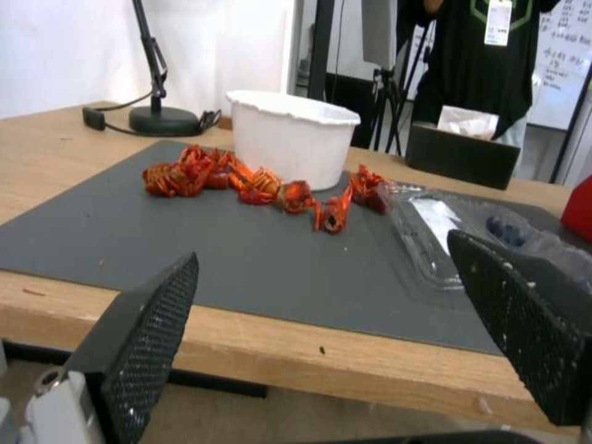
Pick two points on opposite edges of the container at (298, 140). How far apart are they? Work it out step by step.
True span ≈ 18.7 cm
Edge pixels: (232, 122), (346, 154)
Apparent span = √((346 - 232)² + (154 - 122)²) = 118 px
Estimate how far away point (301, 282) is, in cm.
28.2
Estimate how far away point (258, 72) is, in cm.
75.5
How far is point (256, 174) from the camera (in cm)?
42.7
